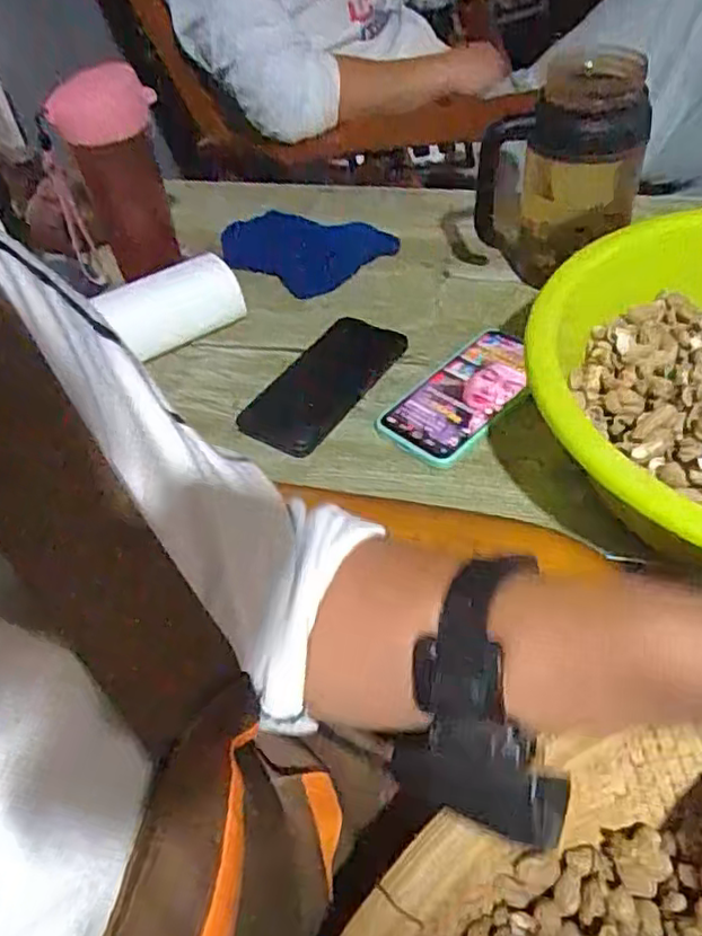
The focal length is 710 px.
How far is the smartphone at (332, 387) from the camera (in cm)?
61.6
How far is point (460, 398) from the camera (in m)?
0.569
